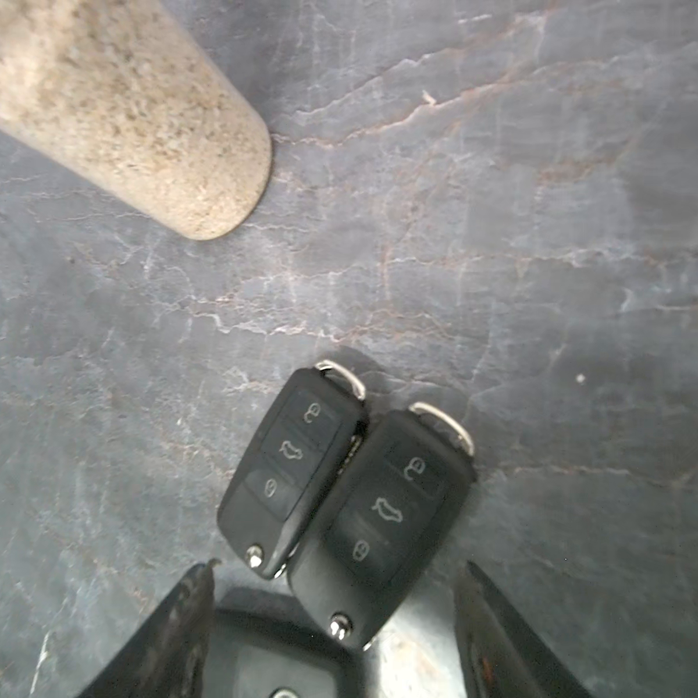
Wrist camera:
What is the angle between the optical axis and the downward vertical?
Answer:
roughly 25°
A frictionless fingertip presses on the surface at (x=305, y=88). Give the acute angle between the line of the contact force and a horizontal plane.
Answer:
roughly 90°
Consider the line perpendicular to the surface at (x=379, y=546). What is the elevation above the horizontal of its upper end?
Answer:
roughly 86°
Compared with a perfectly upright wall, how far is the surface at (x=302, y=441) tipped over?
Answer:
roughly 85°
